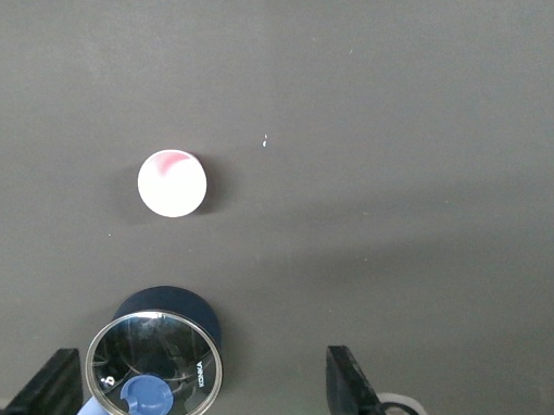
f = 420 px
Q1. If the screen darkens row by row starting at the bottom, which of the blue saucepan or the pink cup goes dark first?
A1. the blue saucepan

Q2. A person stands in front of the camera, facing it. Which of their hands, left or right, is nearer to the pink cup?
A2. right

